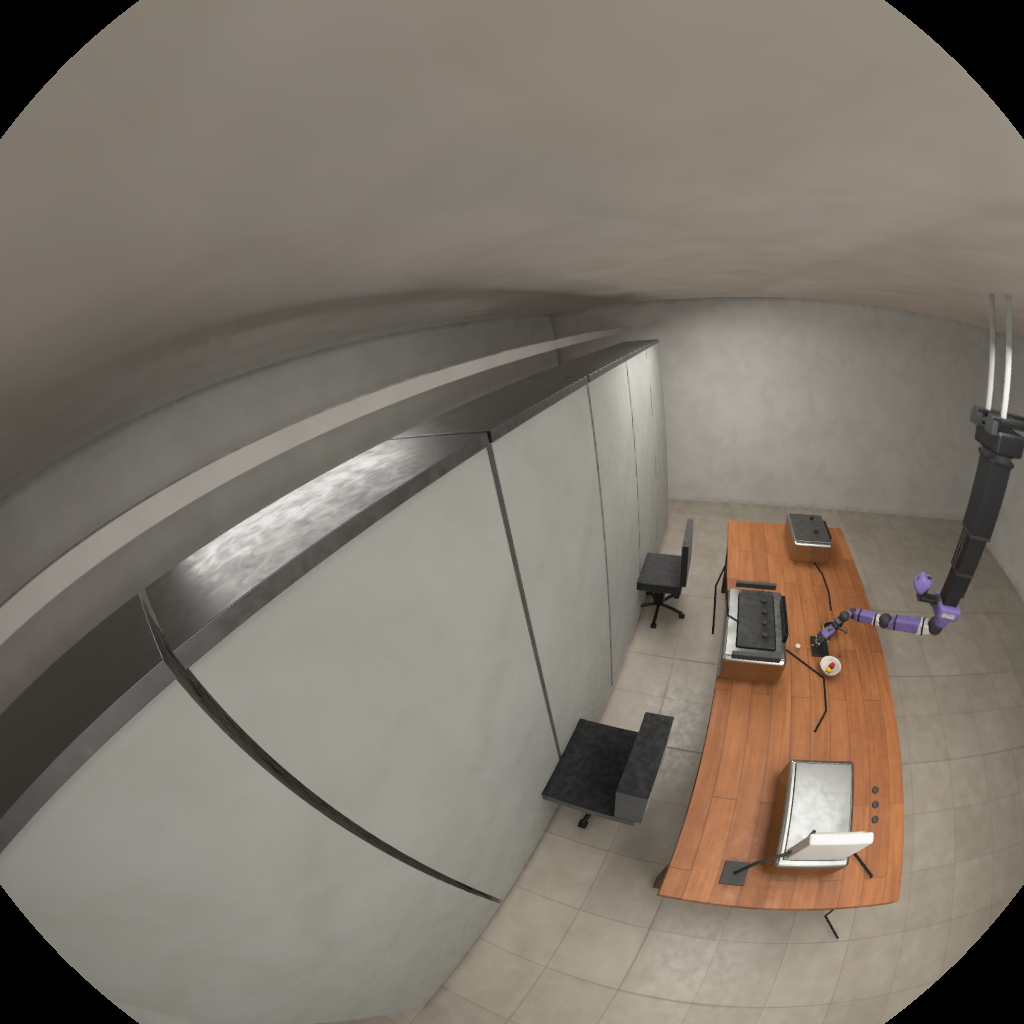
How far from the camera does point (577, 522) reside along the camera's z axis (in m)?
1.835

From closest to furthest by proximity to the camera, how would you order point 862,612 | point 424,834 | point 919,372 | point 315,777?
point 315,777 → point 424,834 → point 862,612 → point 919,372

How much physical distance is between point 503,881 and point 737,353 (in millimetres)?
5856

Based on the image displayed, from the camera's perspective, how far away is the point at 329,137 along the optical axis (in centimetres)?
20.0

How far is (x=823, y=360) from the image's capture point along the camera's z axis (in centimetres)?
353.9

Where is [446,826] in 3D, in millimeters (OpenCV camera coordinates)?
(-233, 1120, 1022)

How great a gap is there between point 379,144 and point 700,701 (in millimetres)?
3430

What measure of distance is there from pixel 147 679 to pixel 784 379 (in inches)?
231.31

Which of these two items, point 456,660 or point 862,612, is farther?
point 862,612

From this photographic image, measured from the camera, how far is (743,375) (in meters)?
4.242

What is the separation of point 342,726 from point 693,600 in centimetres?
373.4

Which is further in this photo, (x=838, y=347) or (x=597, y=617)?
(x=838, y=347)

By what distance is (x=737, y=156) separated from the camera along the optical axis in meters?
0.297

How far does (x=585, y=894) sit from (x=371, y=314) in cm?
334.8

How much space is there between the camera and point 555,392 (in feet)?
4.995

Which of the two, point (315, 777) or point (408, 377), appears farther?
point (408, 377)

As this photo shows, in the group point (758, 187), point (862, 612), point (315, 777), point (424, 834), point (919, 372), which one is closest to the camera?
point (758, 187)

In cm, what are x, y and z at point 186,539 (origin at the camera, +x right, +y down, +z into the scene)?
(-176.3, 14.9, 153.7)

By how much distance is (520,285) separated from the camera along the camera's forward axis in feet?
5.319

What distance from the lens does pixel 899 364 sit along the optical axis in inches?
113.83

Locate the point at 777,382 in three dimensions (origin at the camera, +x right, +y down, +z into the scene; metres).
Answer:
(3.541, -1.727, 4.032)

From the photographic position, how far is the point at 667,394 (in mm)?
4917

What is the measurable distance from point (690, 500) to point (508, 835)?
17.131ft
